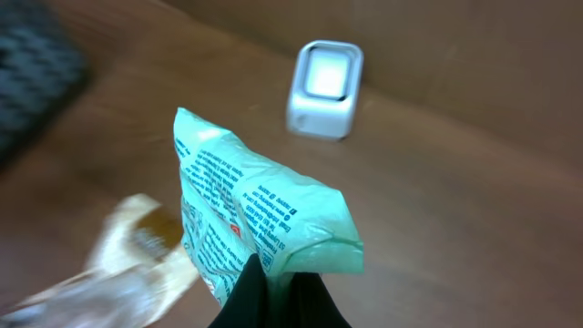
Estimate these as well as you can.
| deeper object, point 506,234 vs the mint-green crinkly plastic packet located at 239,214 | point 506,234 |
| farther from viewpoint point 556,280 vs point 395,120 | point 395,120 |
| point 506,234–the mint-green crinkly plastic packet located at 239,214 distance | 42.1 cm |
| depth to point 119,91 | 54.5 cm |
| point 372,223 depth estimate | 40.2 cm |
